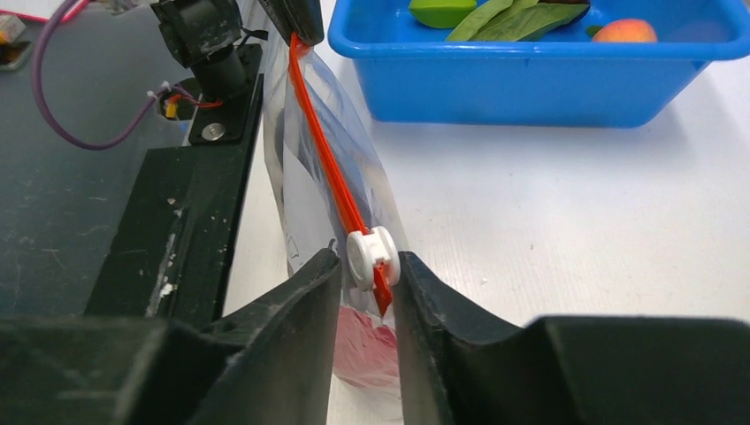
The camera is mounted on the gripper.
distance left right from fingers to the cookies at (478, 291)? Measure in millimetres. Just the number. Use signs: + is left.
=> can't see any cookies
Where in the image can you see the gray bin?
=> no gray bin in this image
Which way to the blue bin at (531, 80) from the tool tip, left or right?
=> right
